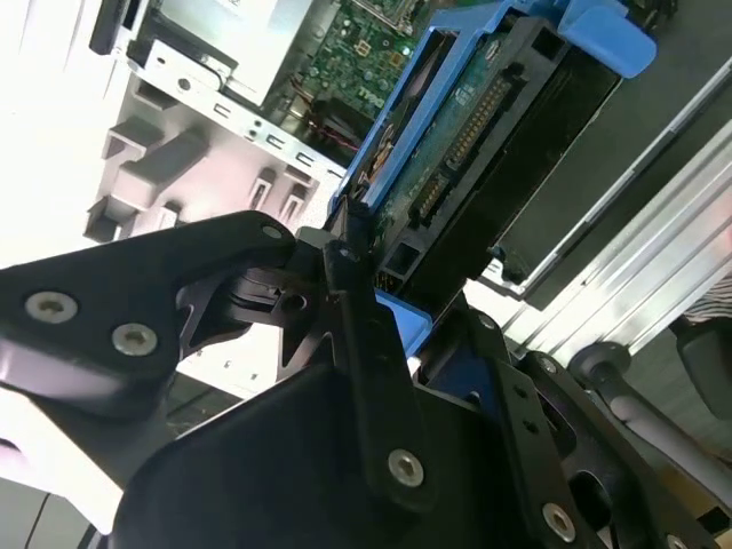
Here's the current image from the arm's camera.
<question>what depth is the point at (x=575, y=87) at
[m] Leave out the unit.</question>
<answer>0.105</answer>
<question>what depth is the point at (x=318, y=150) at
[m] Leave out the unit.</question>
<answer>0.302</answer>
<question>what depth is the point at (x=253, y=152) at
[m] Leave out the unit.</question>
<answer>0.464</answer>
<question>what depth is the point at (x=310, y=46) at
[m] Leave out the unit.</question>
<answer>0.407</answer>
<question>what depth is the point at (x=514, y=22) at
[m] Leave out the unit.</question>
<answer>0.114</answer>
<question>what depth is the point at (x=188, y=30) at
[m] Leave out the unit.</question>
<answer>0.275</answer>
